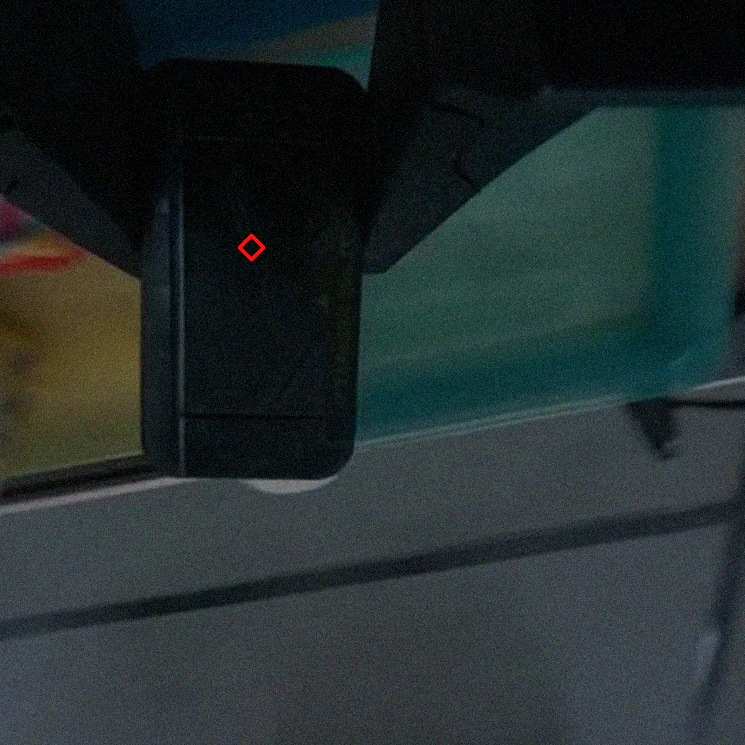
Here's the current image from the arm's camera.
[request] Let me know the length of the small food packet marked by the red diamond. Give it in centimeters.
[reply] 5.5 cm
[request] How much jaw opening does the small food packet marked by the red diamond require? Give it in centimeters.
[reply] 2.9 cm
